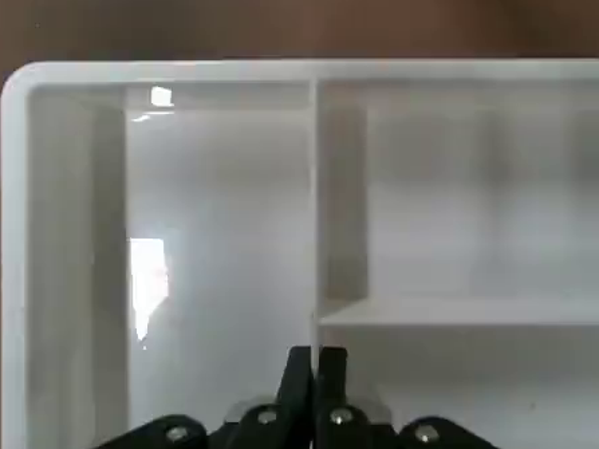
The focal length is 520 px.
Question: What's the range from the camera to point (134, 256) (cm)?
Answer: around 18.6 centimeters

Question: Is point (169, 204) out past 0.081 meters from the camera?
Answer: yep

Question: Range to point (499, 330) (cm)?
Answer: around 17.6 centimeters

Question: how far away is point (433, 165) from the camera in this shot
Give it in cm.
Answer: around 17.7 centimeters

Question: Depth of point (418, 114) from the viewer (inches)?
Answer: around 6.9 inches

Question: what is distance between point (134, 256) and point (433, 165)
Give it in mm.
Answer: around 108 millimeters

